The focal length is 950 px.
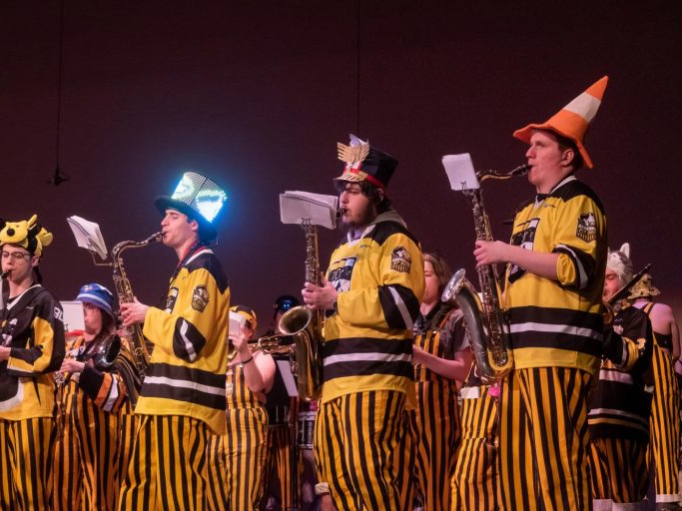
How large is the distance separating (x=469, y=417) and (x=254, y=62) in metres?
6.05

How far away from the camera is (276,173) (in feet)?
33.6

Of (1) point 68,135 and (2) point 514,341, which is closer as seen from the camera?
(2) point 514,341

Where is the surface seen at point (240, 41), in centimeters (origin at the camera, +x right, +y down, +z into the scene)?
(-113, -241, 1062)

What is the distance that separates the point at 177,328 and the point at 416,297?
123 cm

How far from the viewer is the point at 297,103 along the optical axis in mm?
10338

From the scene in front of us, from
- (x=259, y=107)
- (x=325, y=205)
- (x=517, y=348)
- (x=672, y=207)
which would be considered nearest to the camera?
(x=517, y=348)

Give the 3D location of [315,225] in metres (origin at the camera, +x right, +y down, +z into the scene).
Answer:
(-0.14, -0.16, 4.92)

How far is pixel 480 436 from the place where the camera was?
219 inches

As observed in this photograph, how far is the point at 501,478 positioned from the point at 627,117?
229 inches

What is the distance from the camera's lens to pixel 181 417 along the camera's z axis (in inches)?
186

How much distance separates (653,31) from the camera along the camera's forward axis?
8.86 m

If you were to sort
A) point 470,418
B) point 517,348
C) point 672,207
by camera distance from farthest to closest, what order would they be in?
point 672,207
point 470,418
point 517,348

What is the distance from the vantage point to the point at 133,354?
219 inches

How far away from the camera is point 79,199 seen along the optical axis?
35.3 feet

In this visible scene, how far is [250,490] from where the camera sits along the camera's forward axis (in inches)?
271

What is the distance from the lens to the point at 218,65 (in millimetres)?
10694

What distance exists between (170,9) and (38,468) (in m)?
6.71

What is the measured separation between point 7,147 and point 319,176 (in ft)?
12.7

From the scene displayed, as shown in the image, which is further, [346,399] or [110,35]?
[110,35]

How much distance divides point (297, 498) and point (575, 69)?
479 cm

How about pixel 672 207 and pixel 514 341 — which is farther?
pixel 672 207

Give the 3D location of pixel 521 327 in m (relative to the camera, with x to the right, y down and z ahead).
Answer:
(0.76, 0.30, 3.99)
